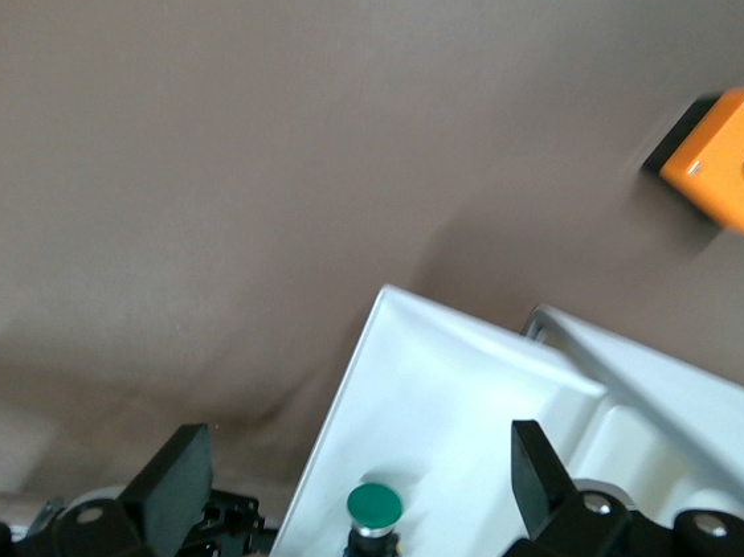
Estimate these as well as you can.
Please tell me the depth of the green button as seen from the camera. [centimetres]
34

Tell me whether the green button is above or below the gripper axis in the wrist view, and how far. [centimetres]
14 down

How far are you from the orange box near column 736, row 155? Measure from the fingertips. [centimetres]
33

